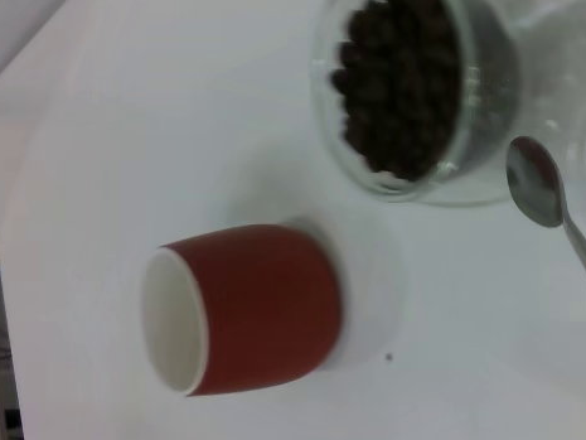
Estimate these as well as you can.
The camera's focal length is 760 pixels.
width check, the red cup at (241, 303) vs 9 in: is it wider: No.
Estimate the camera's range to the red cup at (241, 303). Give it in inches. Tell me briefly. Looks like 15.4 in.
